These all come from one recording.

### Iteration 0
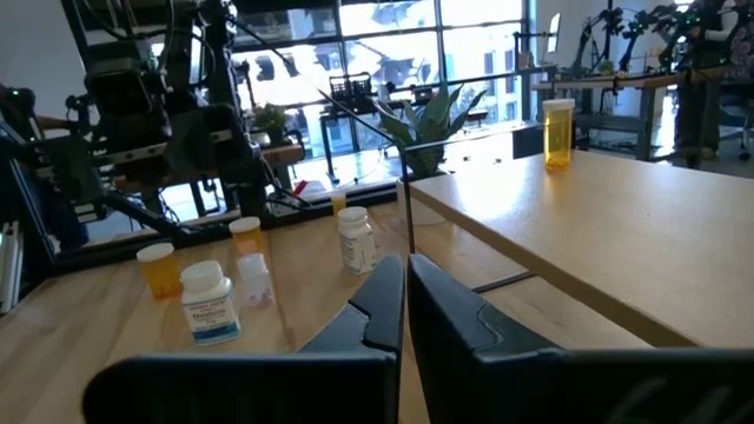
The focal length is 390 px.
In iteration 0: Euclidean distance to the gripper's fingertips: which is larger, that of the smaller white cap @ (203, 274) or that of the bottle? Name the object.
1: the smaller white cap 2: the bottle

1: the smaller white cap


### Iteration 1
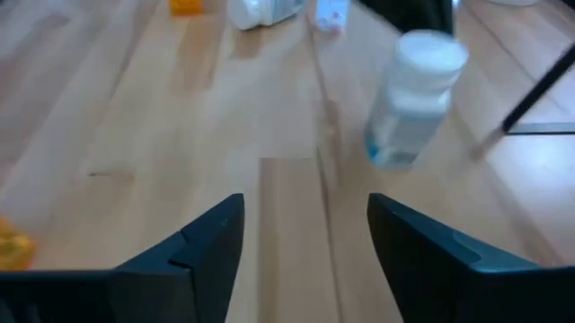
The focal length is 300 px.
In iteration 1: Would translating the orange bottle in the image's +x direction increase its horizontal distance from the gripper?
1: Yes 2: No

2: No

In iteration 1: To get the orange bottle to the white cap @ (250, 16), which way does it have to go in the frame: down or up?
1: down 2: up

2: up

